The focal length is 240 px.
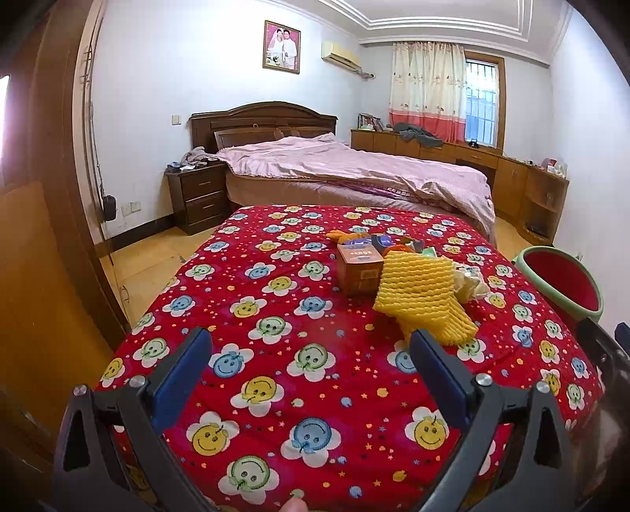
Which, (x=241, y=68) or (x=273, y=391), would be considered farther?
(x=241, y=68)

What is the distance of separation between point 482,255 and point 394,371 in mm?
318

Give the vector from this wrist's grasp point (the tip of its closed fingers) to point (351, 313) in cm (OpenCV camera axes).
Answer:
(4.2, 2.1, 12.0)

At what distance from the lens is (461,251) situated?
0.380 m

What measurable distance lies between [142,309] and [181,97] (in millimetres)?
1750

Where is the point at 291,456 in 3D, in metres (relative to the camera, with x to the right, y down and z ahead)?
(-0.014, 0.131, 0.122)

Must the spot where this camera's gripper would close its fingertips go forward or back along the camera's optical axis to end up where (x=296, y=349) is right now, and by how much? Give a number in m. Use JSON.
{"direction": "forward", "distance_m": 0.079}

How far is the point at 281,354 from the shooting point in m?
0.205

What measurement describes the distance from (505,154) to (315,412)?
151.34 inches

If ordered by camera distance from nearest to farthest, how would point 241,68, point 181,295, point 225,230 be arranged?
point 181,295, point 225,230, point 241,68

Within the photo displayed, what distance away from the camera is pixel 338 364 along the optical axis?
0.195 metres

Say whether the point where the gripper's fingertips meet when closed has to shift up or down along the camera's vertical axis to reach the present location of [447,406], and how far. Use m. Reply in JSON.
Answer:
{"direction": "down", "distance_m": 0.018}

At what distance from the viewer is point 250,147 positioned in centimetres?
200.9

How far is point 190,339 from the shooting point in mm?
92

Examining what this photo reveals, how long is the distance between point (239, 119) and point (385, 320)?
2.411 metres

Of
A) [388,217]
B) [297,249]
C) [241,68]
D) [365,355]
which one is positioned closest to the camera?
[365,355]

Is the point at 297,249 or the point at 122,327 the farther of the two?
the point at 122,327

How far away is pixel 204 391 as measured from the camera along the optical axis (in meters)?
0.165

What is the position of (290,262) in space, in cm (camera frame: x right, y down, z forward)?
(-3.0, 0.3, 33.9)

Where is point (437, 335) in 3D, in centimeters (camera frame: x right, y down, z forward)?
(11.8, 7.1, 19.9)

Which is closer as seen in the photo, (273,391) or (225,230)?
(273,391)

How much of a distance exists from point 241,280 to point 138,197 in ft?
6.343

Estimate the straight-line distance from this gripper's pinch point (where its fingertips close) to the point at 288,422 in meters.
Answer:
0.087

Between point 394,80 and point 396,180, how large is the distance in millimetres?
3176

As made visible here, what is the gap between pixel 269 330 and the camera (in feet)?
0.759

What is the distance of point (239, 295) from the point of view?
0.281 meters

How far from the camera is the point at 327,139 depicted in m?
2.786
